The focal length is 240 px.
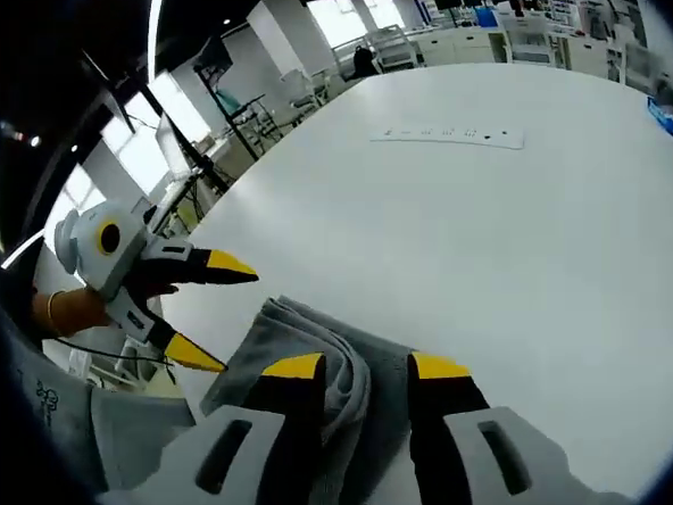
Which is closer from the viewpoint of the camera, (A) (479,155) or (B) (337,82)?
(A) (479,155)

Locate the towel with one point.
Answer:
(325,352)

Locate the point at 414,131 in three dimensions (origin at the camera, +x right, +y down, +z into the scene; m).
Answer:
(0.143, -0.230, 0.397)

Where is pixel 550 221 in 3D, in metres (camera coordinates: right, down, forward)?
(0.221, -0.032, 0.174)

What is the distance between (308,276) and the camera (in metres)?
0.296

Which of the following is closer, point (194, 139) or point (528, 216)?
point (528, 216)

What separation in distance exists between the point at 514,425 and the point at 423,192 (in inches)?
11.18

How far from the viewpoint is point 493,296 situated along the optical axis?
17.3cm

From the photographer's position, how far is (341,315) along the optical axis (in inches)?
9.44

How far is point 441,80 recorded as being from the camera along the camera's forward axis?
533 mm

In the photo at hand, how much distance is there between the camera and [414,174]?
31.8cm

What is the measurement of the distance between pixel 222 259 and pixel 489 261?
247 millimetres

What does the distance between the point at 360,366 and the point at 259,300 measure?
0.199 metres

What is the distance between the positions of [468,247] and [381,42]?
293.3 cm

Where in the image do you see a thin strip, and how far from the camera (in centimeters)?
[443,135], 34.5 centimeters

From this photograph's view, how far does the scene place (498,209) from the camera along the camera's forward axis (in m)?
0.217

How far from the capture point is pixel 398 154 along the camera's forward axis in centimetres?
37.1

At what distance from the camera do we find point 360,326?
0.222 meters

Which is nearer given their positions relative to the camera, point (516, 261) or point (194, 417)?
point (516, 261)
